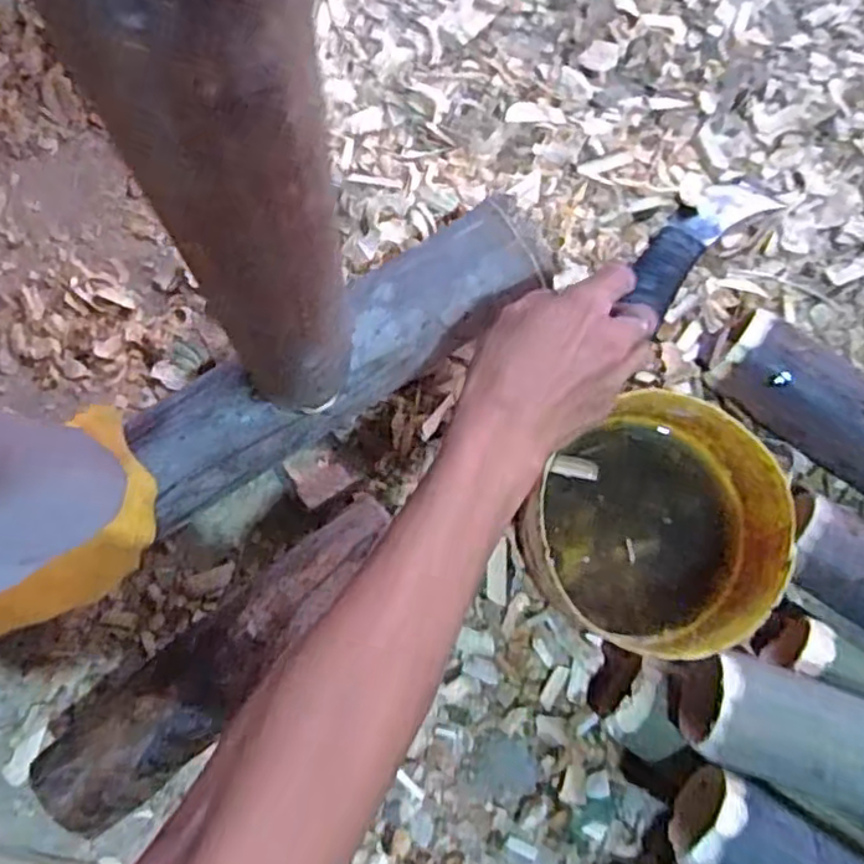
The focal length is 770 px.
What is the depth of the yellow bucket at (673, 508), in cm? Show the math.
Edge pixels: (515, 524), (795, 524)
Physical size ~ 18.1 cm
Size in pixels = 795 - 515 = 280 px
Depth = focal length * physical size / size in pixels = 770 * 18.1 / 280 = 49.8 cm
